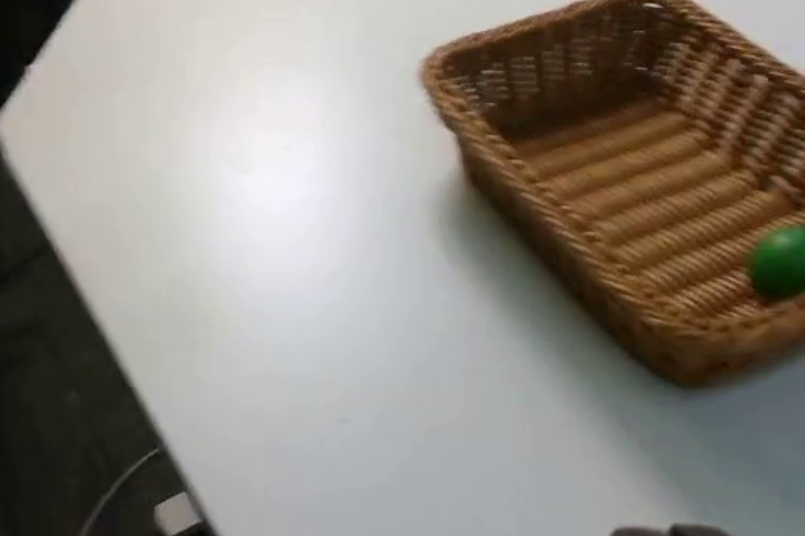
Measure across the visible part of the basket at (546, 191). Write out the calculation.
True size ≈ 18.5 cm
Edges: (547, 262), (774, 57)
Size in the image = √((774 - 547)² + (262 - 57)²) = 306 px
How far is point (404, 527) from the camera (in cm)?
43.6
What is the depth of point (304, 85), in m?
0.688
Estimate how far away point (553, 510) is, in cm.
43.9
